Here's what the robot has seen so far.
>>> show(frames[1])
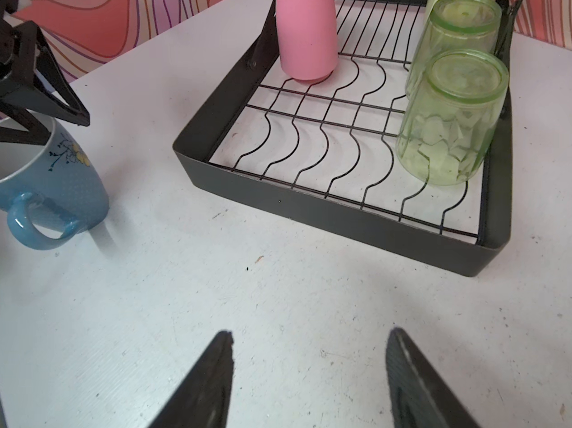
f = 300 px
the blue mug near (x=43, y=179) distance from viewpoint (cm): 25.6
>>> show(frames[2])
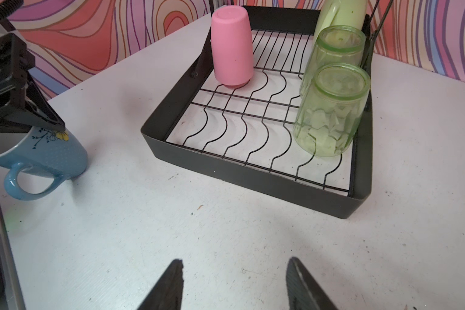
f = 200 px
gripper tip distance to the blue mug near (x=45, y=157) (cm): 30.1
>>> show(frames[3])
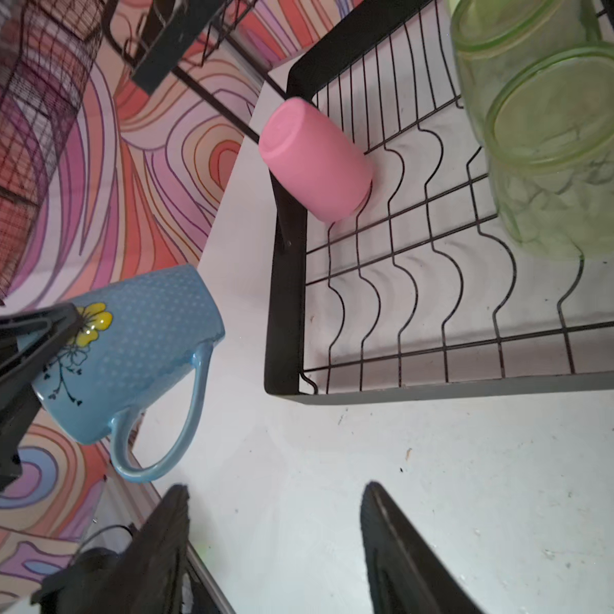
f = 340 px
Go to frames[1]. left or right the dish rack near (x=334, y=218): right
